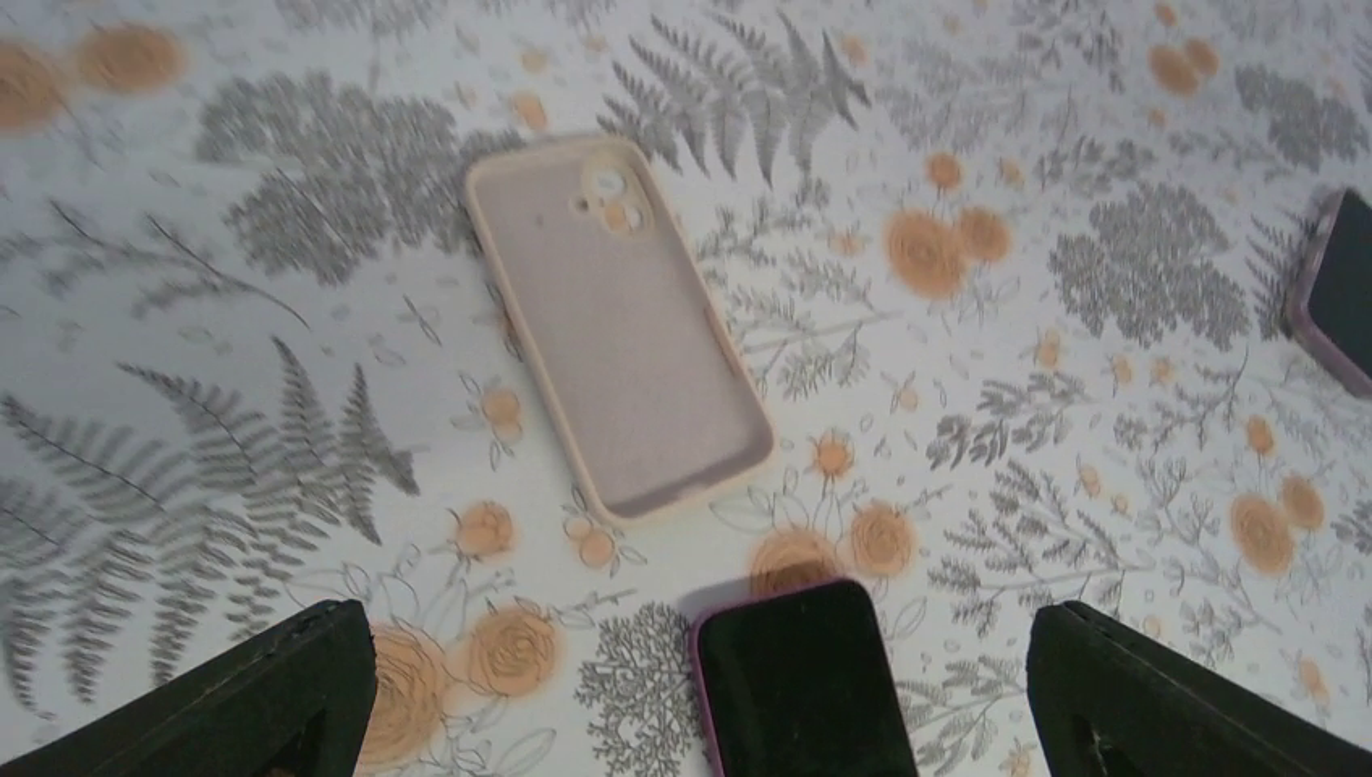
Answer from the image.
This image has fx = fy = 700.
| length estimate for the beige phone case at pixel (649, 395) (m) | 0.154 |
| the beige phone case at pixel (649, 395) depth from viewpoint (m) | 0.266 |
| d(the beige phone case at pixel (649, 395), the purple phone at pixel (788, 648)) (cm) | 10.3 |
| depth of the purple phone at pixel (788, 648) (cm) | 24.3 |
